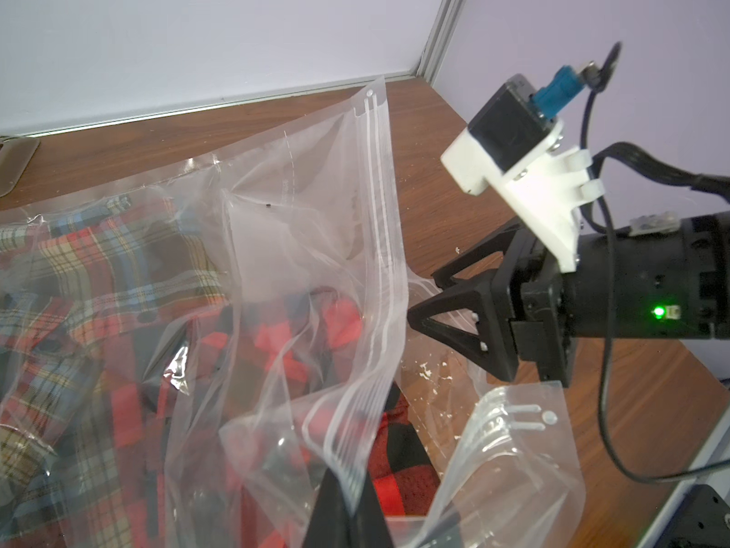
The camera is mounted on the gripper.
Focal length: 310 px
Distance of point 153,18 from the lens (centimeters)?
approx. 36.4 cm
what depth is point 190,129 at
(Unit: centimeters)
approx. 43.3 cm
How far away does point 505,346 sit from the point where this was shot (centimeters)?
approx. 17.7 cm
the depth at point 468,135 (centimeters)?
approx. 16.1 cm
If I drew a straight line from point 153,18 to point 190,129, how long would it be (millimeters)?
approx. 116 mm
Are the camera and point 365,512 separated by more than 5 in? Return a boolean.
false
